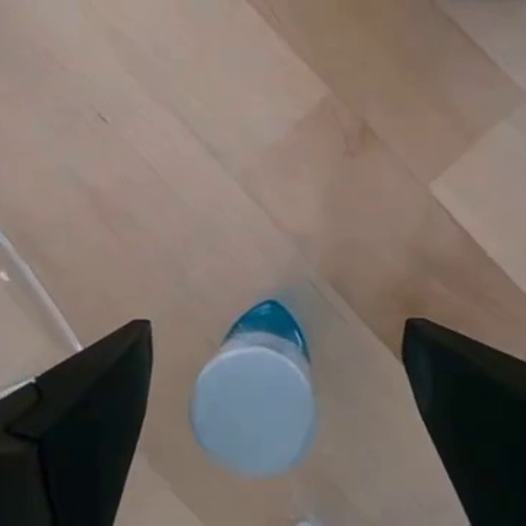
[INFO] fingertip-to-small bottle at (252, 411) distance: 3 centimeters
